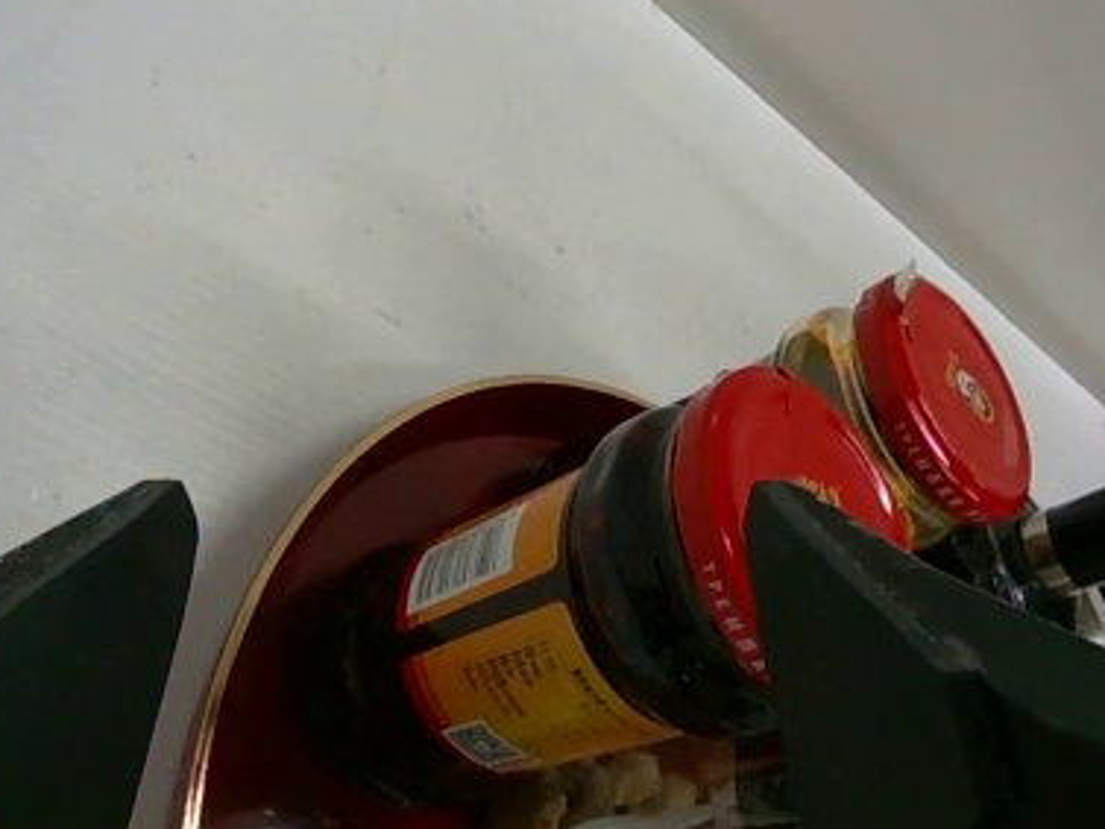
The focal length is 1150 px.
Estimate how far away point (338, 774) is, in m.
0.266
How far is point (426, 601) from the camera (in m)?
0.243
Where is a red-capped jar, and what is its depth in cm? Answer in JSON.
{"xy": [904, 361], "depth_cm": 26.3}
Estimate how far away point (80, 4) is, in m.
0.321
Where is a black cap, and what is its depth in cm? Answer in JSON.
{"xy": [1103, 537], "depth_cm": 30.9}
